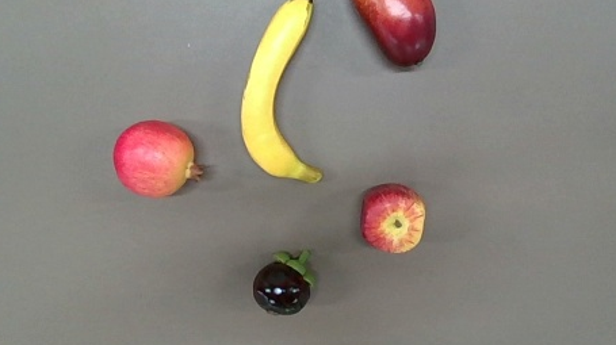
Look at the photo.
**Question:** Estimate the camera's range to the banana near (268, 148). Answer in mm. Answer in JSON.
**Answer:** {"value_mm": 527}

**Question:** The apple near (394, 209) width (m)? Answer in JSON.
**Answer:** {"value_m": 0.061}

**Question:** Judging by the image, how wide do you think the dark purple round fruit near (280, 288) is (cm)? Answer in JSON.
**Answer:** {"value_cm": 6.0}

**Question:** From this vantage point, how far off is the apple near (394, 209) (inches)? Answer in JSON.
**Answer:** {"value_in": 20.1}

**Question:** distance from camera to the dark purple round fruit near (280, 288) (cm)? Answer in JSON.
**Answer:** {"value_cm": 54.2}

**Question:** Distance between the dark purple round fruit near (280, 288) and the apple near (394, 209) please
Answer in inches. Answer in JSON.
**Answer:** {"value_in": 5.7}

